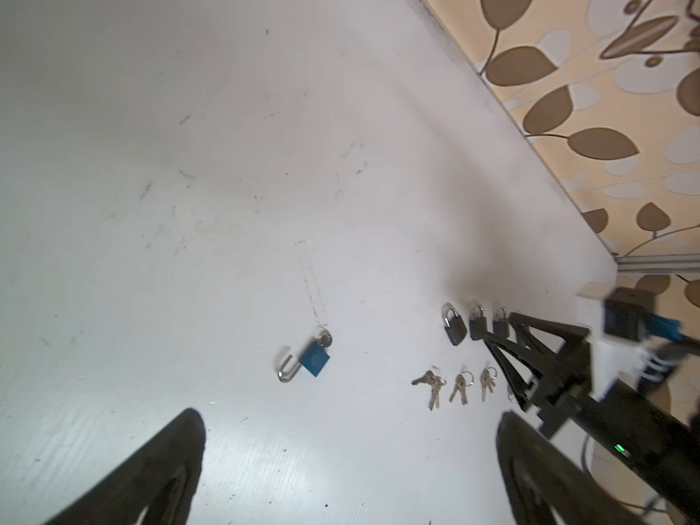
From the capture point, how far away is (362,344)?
34.6cm

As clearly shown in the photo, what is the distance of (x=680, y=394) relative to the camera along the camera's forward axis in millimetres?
643

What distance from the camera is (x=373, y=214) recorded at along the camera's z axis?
36.2 cm

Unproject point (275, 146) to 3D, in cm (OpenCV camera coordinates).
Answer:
(-7.6, -11.1, 30.0)

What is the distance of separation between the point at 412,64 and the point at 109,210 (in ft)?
1.298

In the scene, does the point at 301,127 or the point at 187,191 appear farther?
the point at 301,127

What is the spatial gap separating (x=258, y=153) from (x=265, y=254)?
0.309 ft

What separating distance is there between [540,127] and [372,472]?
0.625 metres

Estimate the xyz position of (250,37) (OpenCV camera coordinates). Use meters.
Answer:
(-0.099, -0.209, 0.291)

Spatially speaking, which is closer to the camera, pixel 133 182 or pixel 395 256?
pixel 133 182

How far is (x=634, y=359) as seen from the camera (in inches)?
9.35

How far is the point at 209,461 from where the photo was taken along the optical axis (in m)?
0.258

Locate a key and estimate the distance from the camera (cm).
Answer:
[324, 338], 31.8 cm

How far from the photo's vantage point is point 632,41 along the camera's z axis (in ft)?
1.307

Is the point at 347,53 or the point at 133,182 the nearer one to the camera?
the point at 133,182

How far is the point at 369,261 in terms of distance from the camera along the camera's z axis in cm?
35.5

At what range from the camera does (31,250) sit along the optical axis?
206mm

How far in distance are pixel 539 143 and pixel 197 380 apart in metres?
0.695
